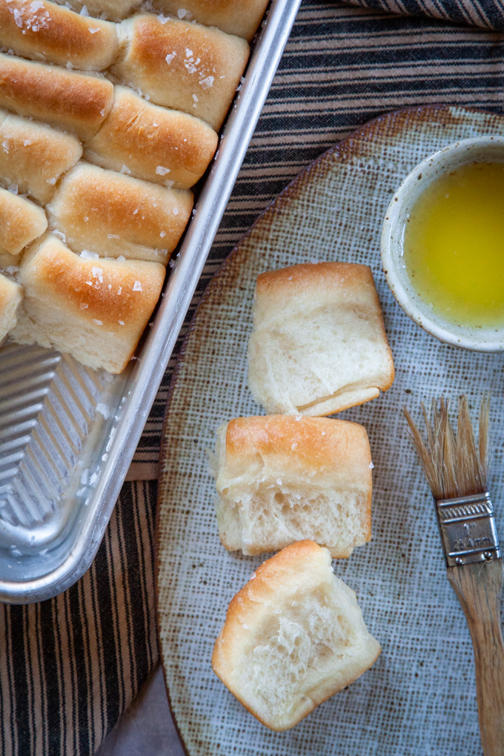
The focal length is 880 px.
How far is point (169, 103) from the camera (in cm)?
36.8
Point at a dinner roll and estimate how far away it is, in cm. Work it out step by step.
Pixel: (292, 637)
Endpoints: (263, 723), (323, 550)
Size in the image = sqrt((323 - 263)^2 + (723 - 550)^2) = 183 px
Actual size: about 8.1 cm
Depth = focal length * actual size / size in the image = 880 * 8.1 / 183 = 39.0 cm
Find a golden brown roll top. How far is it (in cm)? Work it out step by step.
Pixel: (85, 303)
Endpoints: (18, 280), (149, 316)
Size in the image = sqrt((149 - 18)^2 + (316 - 280)^2) = 136 px
Actual size: about 5.6 cm
Depth = focal length * actual size / size in the image = 880 * 5.6 / 136 = 36.2 cm
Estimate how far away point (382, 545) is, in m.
0.42
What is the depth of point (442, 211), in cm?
40.2
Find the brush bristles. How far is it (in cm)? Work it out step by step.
Pixel: (453, 450)
Endpoints: (446, 401), (459, 495)
Size in the image = sqrt((459 - 446)^2 + (495 - 401)^2) = 95 px
Actual size: about 4.4 cm
Depth = focal length * actual size / size in the image = 880 * 4.4 / 95 = 40.8 cm
